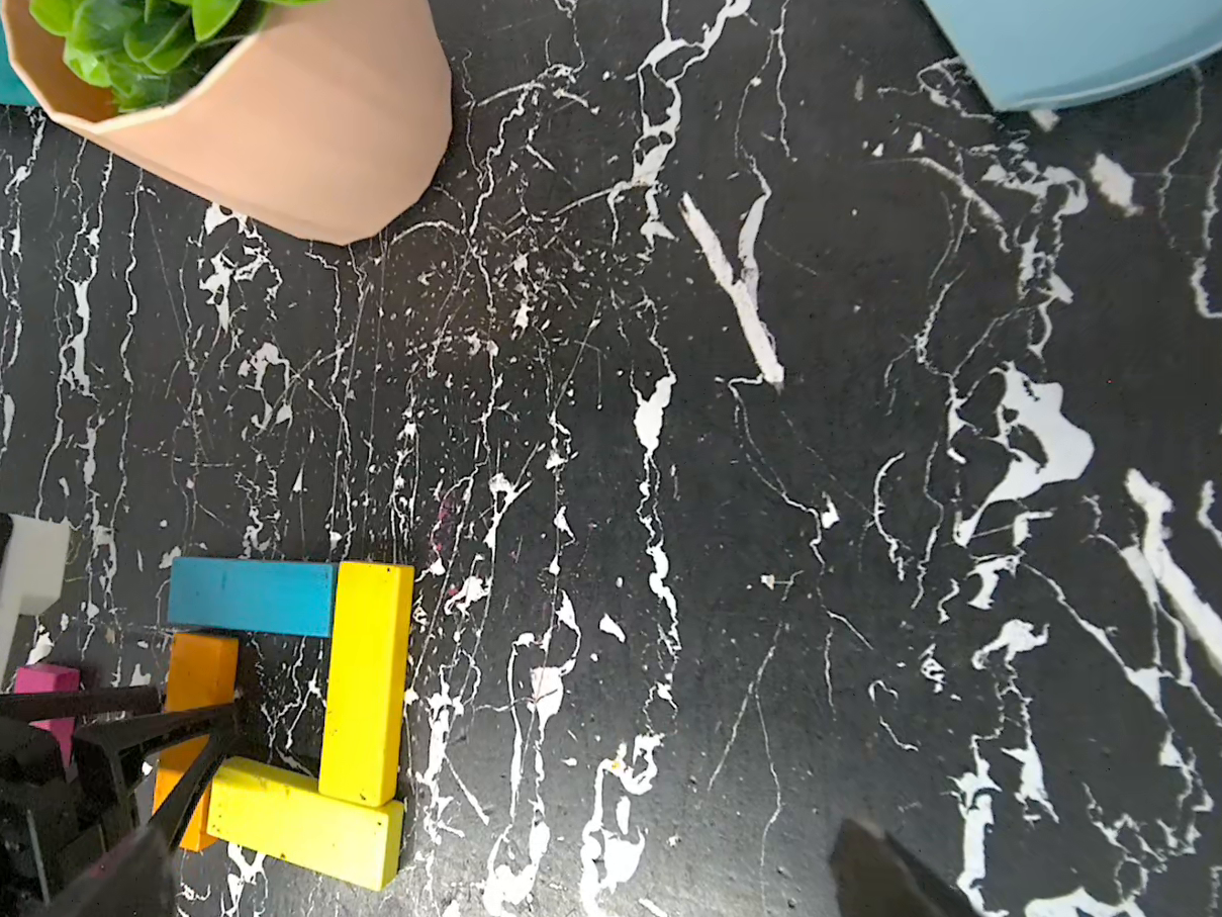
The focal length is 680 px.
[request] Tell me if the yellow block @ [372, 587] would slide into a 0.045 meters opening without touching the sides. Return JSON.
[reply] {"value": true}
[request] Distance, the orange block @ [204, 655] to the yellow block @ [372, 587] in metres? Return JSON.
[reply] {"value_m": 0.093}
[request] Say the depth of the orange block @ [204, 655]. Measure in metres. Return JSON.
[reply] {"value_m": 0.311}
